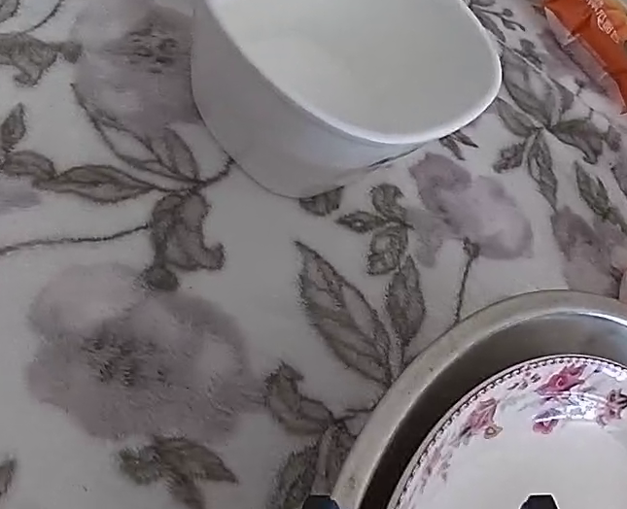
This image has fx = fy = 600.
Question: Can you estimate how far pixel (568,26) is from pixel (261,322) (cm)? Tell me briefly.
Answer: About 28.4cm, straight-line.

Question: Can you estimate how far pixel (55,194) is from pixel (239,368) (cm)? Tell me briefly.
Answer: About 8.9cm, straight-line.

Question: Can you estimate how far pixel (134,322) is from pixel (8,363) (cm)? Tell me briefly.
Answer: About 4.4cm, straight-line.

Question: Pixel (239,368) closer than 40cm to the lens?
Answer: yes

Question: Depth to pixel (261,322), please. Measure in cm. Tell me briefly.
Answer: Close to 20.4cm.

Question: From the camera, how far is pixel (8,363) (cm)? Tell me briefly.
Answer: Close to 16.6cm.

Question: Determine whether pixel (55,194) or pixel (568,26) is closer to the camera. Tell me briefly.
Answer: Closer: pixel (55,194)

